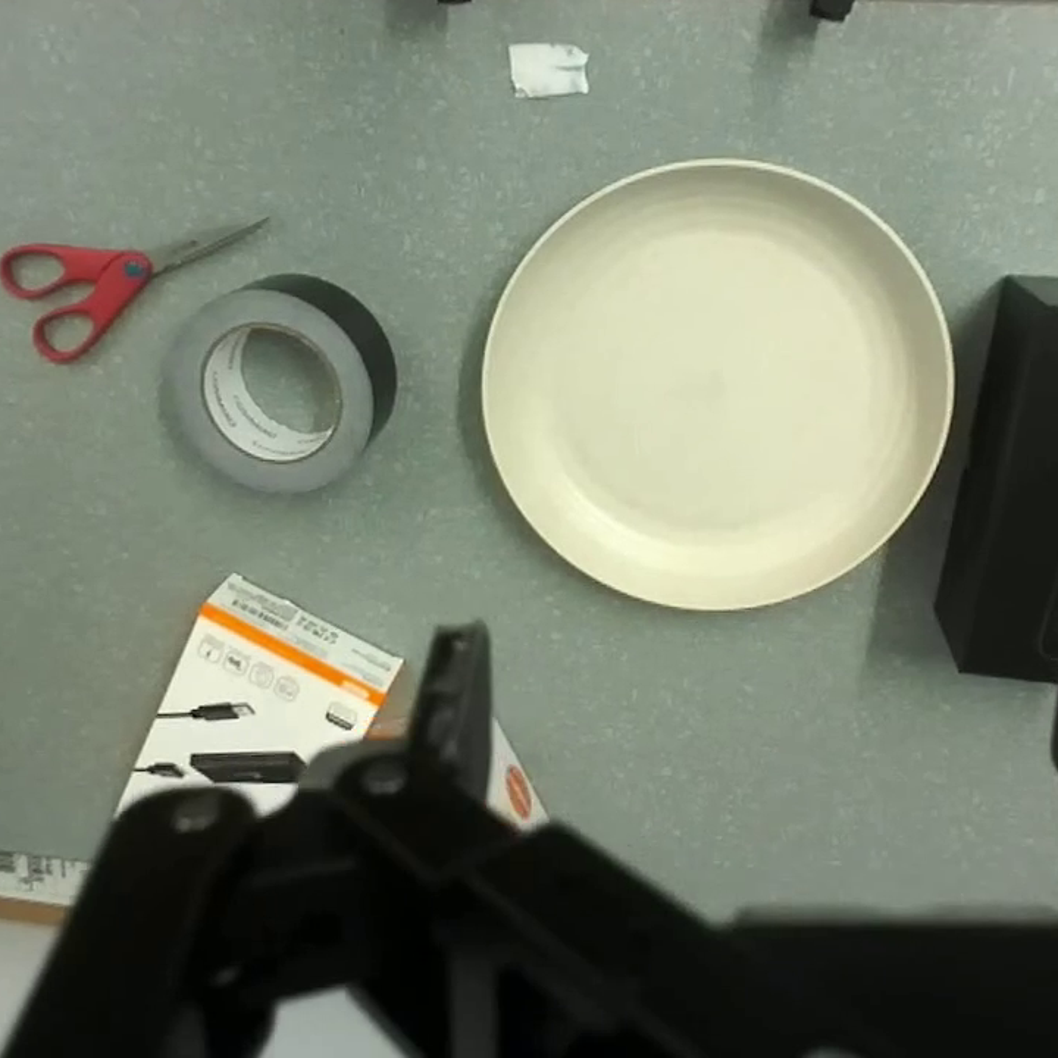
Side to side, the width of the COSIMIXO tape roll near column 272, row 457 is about 4.5 in.
